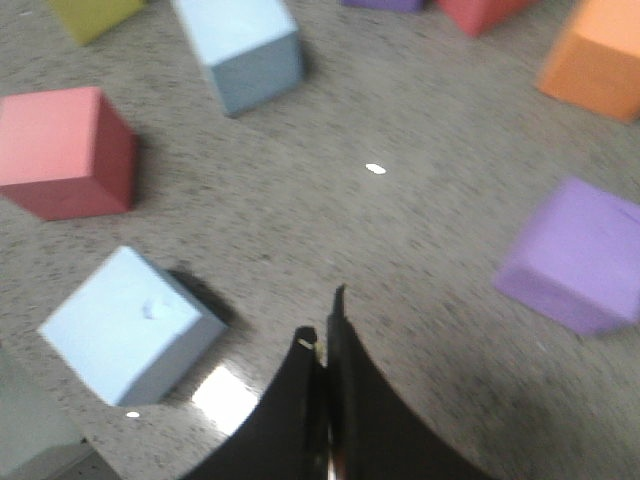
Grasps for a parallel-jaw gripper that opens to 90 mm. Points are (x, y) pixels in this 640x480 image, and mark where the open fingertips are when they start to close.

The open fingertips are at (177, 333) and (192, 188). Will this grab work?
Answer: No

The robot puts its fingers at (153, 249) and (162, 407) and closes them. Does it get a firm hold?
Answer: Yes

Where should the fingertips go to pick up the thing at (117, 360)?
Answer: [[91, 392], [180, 261]]

